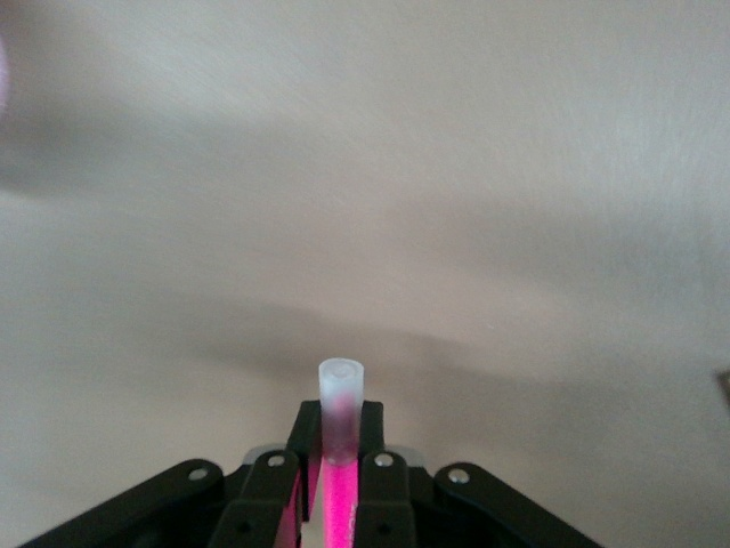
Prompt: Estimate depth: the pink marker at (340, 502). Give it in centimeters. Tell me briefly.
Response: The pink marker at (340, 502) sits about 16 cm away.

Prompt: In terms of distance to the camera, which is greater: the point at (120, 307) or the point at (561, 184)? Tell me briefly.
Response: I think the point at (120, 307).

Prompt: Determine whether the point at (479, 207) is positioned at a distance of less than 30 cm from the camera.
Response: Yes

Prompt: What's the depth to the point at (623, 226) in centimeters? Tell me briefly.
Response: Approximately 18 cm.

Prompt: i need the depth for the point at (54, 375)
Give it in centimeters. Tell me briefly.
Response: Roughly 25 cm.

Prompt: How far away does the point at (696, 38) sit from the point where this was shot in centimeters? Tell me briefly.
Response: About 16 cm.

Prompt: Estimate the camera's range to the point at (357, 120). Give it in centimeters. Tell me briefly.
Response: 19 cm.

